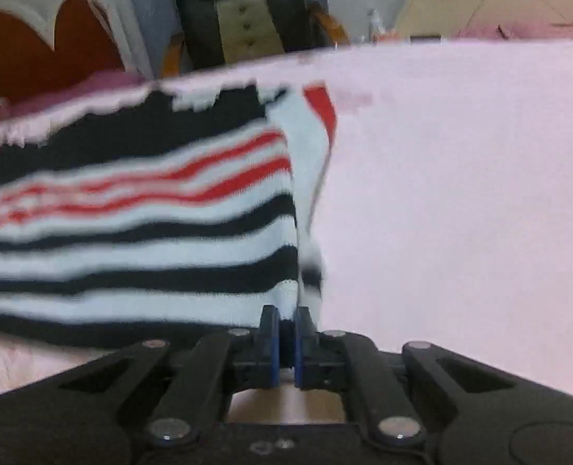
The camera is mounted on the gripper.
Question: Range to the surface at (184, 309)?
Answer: 160mm

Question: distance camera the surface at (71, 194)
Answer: 284mm

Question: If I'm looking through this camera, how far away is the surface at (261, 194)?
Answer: 224mm

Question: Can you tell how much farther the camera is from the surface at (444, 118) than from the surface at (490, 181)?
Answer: 60mm

